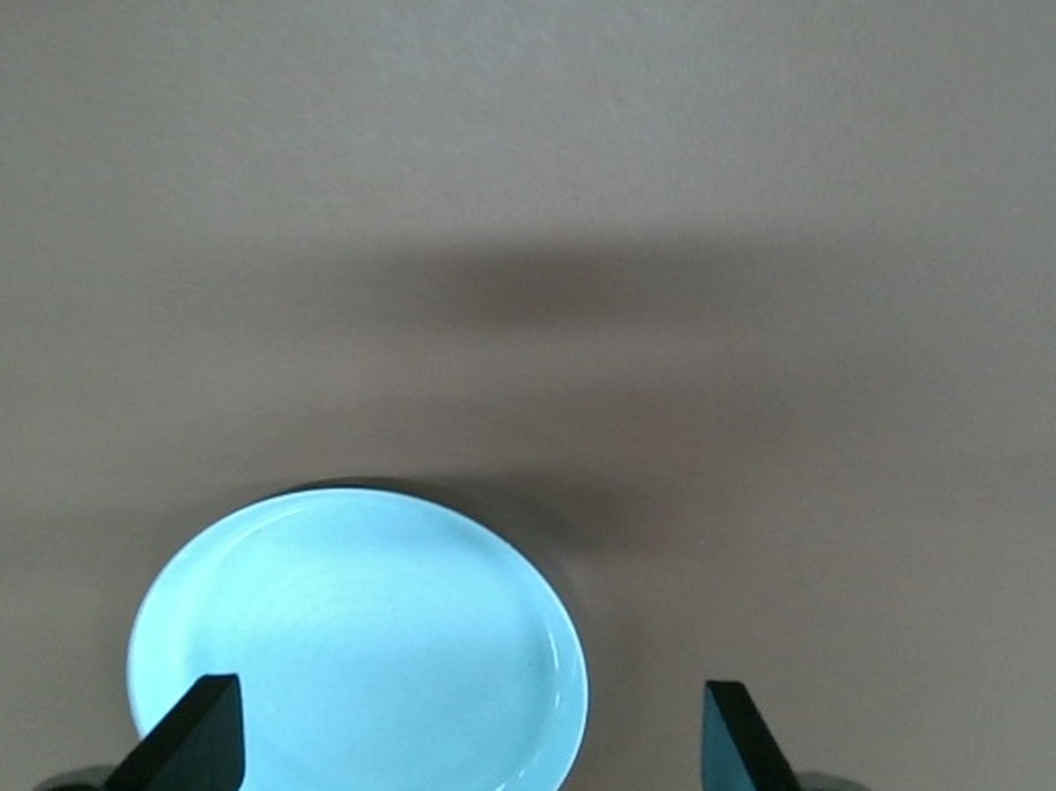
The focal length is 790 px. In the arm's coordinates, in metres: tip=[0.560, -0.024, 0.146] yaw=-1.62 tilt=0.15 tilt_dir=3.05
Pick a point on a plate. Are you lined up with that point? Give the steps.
Plate: at (408, 660)
Spot straight below the gripper: (503, 465)
Error right in the image ≈ -0.042 m
Error up in the image ≈ -0.088 m
Image right, in the arm's axes = (cos(yaw), sin(yaw)) = (cos(-1.62), sin(-1.62)) = (-0.049, -0.999)
Image up, in the arm's axes = (-sin(yaw), cos(yaw)) = (0.999, -0.049)
Move = error right × image right + error up × image up = -0.042 × (-0.049, -0.999) + (-0.088) × (0.999, -0.049) = (-0.086, 0.046) m
Target = tip + move = (0.560, -0.024) + (-0.086, 0.046) = (0.474, 0.022) m
Distance to move = √((-0.086)² + 0.046²) = 0.098 m
Lined up (within 0.02 m)? 0.098 ≥ 0.02, so no
